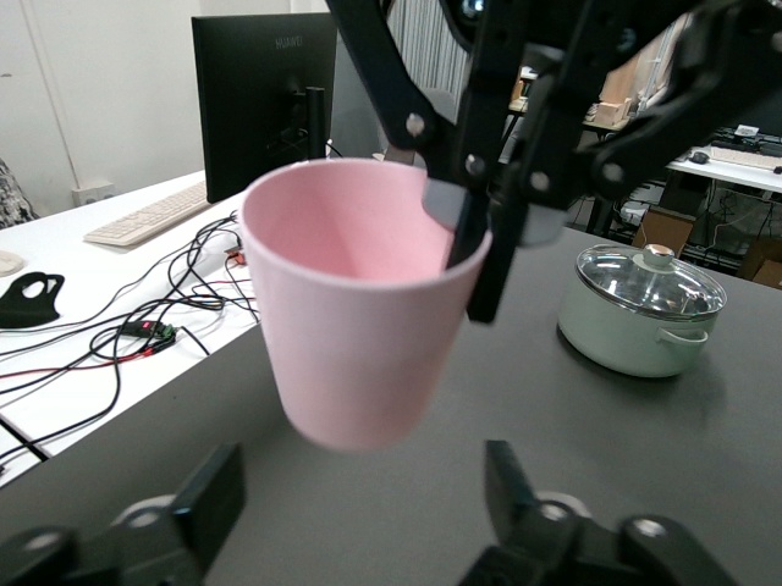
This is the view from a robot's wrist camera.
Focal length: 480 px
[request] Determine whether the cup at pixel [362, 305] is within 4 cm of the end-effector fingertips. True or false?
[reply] False
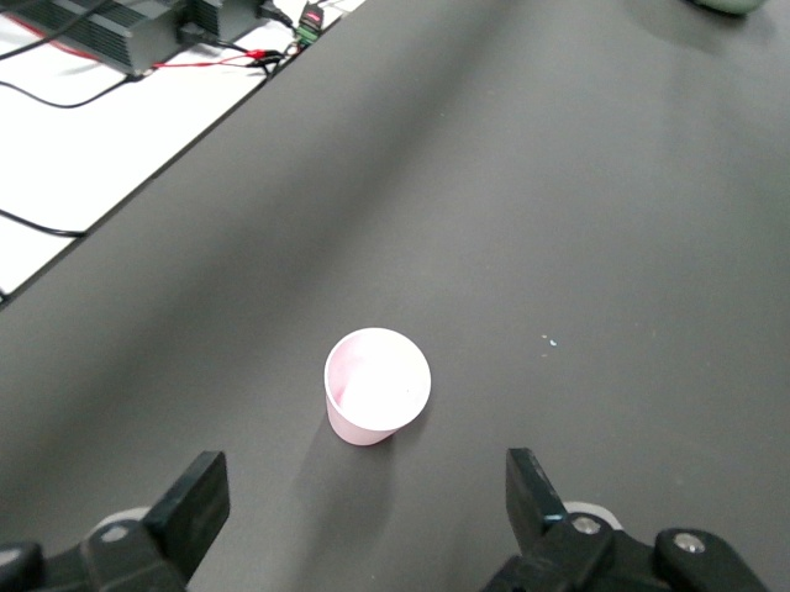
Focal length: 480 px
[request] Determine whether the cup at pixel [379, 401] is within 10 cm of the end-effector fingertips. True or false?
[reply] False
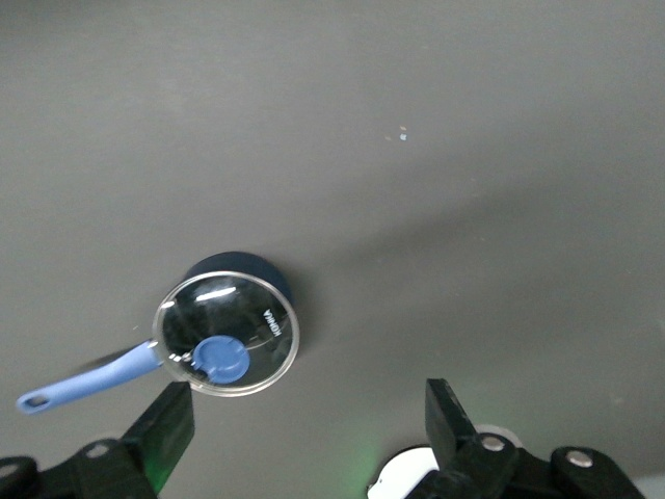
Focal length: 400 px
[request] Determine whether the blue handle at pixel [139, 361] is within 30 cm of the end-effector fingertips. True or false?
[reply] False
